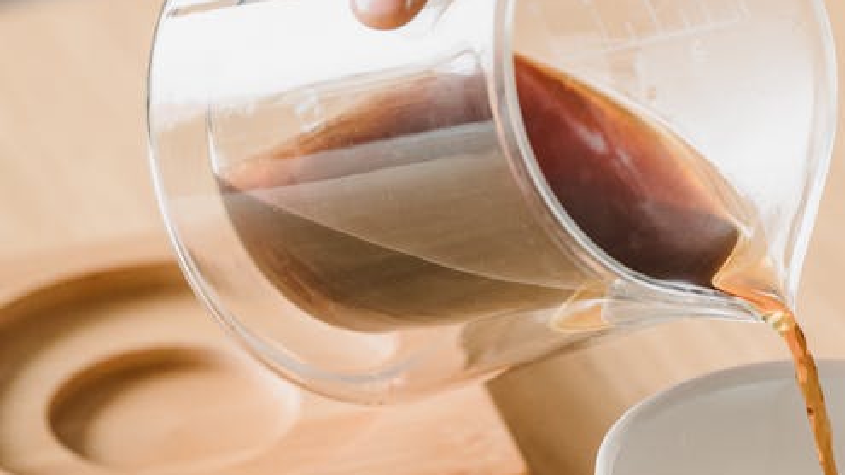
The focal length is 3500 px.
Along the camera's viewing axis, the glass carafe seen at x=477, y=101 is 68 cm out.
Along the camera's viewing axis, the surface at x=57, y=176 is 97 cm out.
Along the camera's viewing axis, the surface at x=383, y=445 is 81 cm out.
Along the camera's viewing axis, the surface at x=96, y=286 is 89 cm out.
Along the camera's viewing axis, the surface at x=555, y=402 is 87 cm out.
